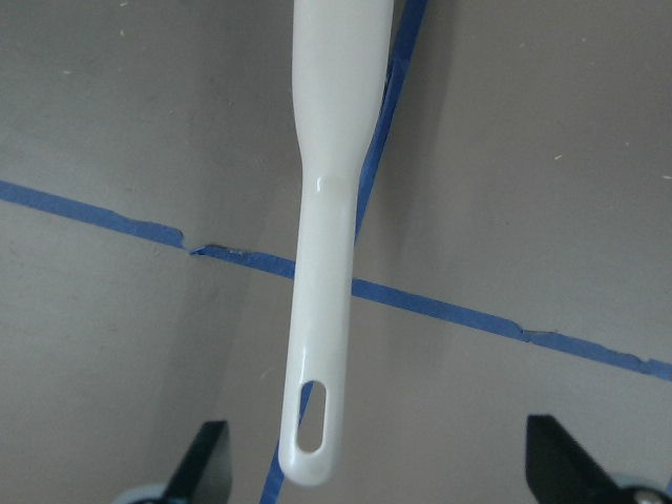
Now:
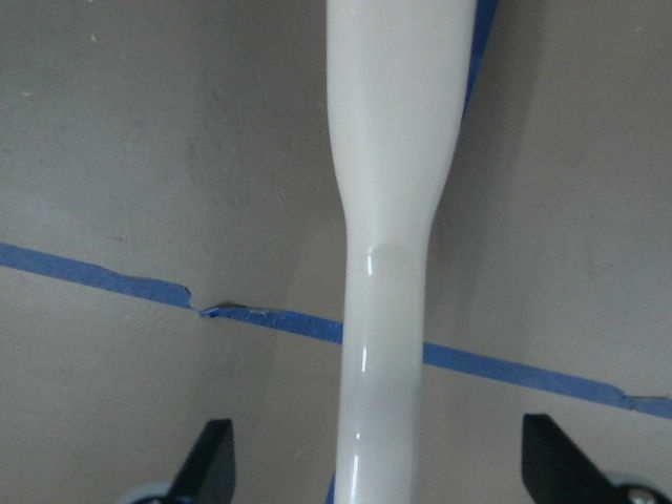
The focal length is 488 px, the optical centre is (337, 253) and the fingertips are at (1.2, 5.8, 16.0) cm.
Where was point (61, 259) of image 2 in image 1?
[82, 204]
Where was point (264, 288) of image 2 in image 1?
[241, 233]
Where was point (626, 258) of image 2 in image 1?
[519, 218]
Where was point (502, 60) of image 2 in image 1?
[424, 63]
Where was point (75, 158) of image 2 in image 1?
[99, 123]
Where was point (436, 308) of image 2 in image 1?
[376, 253]
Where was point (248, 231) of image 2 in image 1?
[231, 187]
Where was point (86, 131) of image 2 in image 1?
[110, 103]
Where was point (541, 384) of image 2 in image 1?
[457, 319]
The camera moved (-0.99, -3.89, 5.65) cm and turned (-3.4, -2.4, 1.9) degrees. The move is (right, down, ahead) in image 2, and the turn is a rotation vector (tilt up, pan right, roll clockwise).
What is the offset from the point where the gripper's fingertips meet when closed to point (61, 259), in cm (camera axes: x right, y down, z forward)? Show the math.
In image 1: (82, 204)
Lens distortion: small
Corrected for the turn = (82, 204) rotated by (3.4, 2.4, -1.9) degrees = (104, 184)
Shift in y = 184 − 259 = -75 px
Pixels from centre = 184 − 253 = -69 px
Depth = (focal length × move down − pixels from centre × move ahead) ÷ shift = (488 × (-3.89) − (-69) × 5.65) ÷ (-75) = (-1898.32 − (-389.85)) ÷ (-75) = -1508.47 ÷ (-75) = 20.1 cm
Right of the camera = (x − centre x) × depth ÷ focal length = (61 − 337) × 20.1 ÷ 488 = -11.4 cm
Down from the camera = (y − centre y) × depth ÷ focal length = (259 − 253) × 20.1 ÷ 488 = 0.2 cm
Offset = (right, down, depth) − fingertips = (-11.4, 0.2, 20.1) − (1.2, 5.8, 16.0) = (-12.6, -5.6, 4.1) cm
Would the fingertips close on that exact spot? no
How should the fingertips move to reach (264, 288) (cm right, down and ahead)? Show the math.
In image 1: (241, 233)
Lens distortion: small
Corrected for the turn = (241, 233) rotated by (3.4, 2.4, -1.9) degrees = (261, 207)
Shift in y = 207 − 288 = -81 px
Pixels from centre = 207 − 253 = -46 px
Depth = (focal length × move down − pixels from centre × move ahead) ÷ shift = (488 × (-3.89) − (-46) × 5.65) ÷ (-81) = (-1898.32 − (-259.9)) ÷ (-81) = -1638.42 ÷ (-81) = 20.2 cm
Right of the camera = (x − centre x) × depth ÷ focal length = (264 − 337) × 20.2 ÷ 488 = -3.0 cm
Down from the camera = (y − centre y) × depth ÷ focal length = (288 − 253) × 20.2 ÷ 488 = 1.4 cm
Offset = (right, down, depth) − fingertips = (-3.0, 1.4, 20.2) − (1.2, 5.8, 16.0) = (-4.2, -4.4, 4.2) cm
Would the fingertips close on that exact spot? no
